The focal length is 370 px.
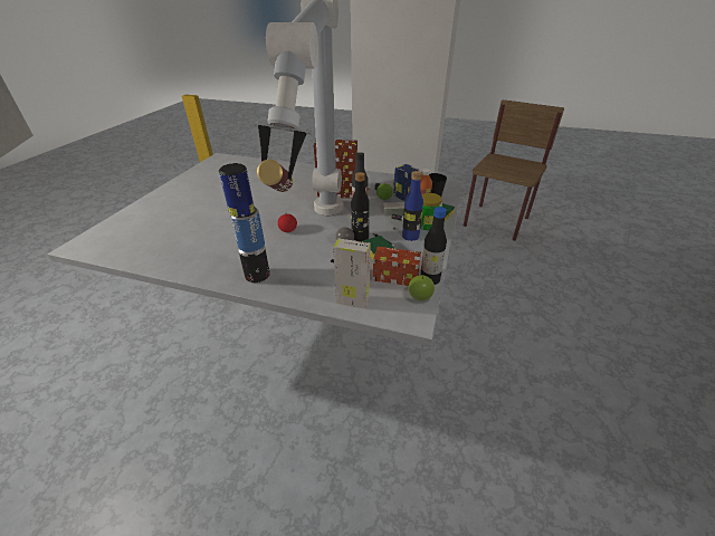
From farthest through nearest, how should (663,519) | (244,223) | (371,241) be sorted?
1. (663,519)
2. (371,241)
3. (244,223)

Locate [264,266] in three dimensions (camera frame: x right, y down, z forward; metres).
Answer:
(-0.269, -0.005, 1.065)

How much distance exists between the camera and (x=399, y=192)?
148.7cm

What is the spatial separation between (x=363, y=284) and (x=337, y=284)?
71mm

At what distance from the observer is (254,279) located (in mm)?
1073

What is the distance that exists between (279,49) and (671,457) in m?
2.01

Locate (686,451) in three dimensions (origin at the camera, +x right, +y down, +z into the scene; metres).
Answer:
(1.343, 0.750, 1.506)

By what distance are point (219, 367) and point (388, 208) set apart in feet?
3.88

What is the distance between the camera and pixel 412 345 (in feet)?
6.42

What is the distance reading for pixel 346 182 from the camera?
4.812 feet

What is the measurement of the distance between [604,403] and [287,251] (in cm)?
158.4

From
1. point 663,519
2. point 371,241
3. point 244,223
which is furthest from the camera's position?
point 663,519

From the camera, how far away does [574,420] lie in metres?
1.62

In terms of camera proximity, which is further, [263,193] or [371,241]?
[263,193]

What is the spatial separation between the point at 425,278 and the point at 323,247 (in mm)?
390

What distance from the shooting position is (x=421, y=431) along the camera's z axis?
158.1 cm

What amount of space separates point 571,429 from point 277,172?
1.63m

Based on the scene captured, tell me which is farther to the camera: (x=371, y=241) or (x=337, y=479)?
(x=337, y=479)

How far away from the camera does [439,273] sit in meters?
1.05

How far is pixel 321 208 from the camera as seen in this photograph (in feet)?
4.52

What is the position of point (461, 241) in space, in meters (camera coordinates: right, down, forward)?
(0.774, -0.195, 2.735)

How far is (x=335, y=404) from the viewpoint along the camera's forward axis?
1.69m
